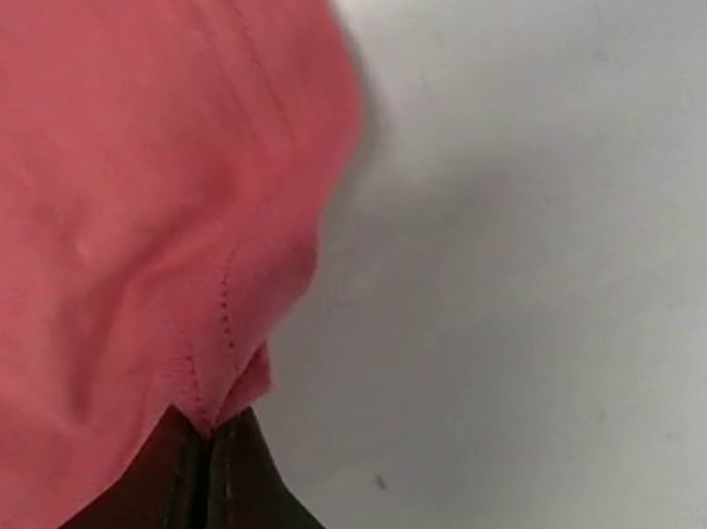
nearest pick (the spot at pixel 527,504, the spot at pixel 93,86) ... spot at pixel 93,86
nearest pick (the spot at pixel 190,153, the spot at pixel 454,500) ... spot at pixel 190,153
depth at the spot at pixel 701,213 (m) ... 0.157
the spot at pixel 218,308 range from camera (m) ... 0.155
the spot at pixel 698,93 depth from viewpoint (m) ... 0.151
